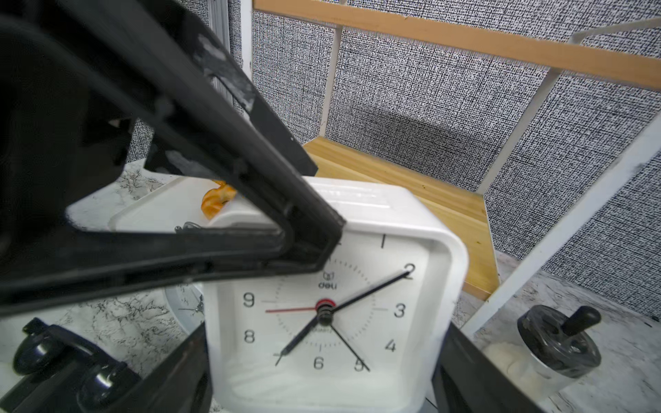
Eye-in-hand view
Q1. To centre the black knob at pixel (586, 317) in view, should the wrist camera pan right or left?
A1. Right.

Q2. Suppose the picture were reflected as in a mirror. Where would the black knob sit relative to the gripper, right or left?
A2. Left.

